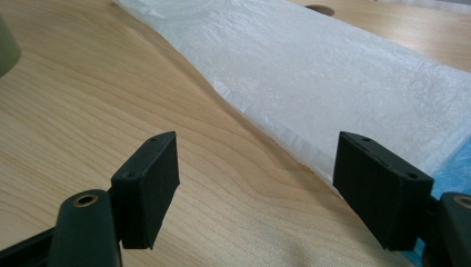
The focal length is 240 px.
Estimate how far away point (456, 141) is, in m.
0.178
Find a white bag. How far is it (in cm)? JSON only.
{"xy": [333, 71], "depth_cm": 24.7}
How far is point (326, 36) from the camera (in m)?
0.303
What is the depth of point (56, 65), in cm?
27.2
